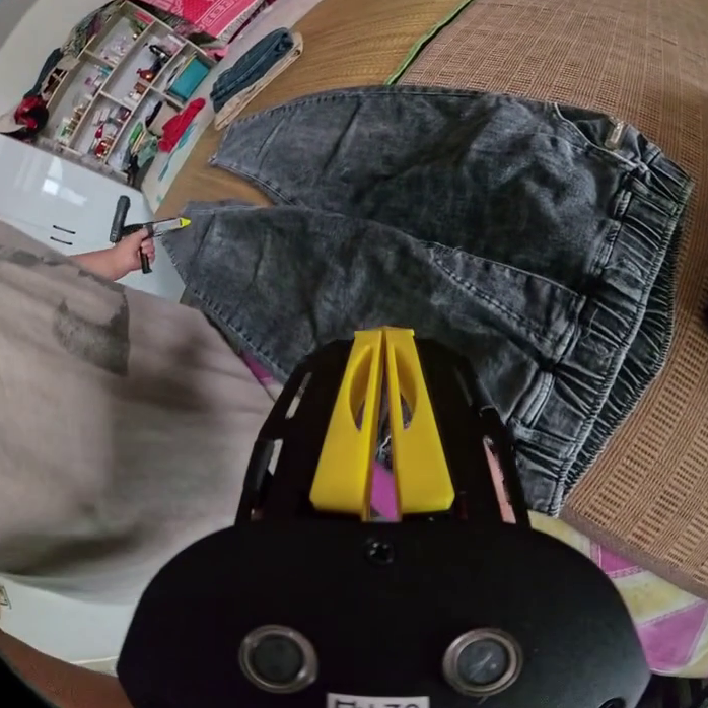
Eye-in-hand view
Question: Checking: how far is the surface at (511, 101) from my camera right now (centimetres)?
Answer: About 26.6 centimetres.

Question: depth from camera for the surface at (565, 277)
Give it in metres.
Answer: About 0.231 metres.

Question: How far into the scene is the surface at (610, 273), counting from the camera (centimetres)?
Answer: About 19.8 centimetres.

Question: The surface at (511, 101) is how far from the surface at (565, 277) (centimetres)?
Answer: About 28.3 centimetres.

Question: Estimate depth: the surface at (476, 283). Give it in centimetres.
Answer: About 29.4 centimetres.

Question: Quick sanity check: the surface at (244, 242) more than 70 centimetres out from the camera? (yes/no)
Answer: No.

